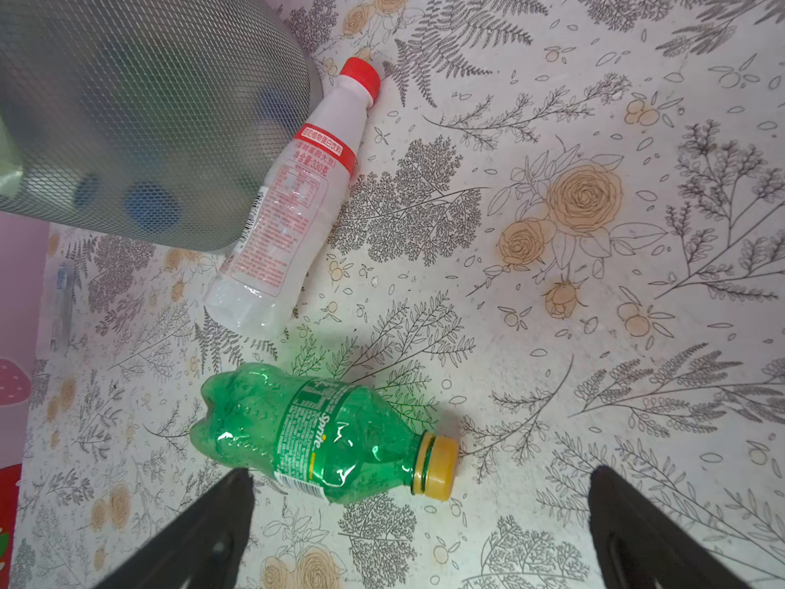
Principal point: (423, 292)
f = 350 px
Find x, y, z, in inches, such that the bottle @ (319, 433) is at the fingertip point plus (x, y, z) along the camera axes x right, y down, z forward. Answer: (-2.1, 0.8, 3.6)
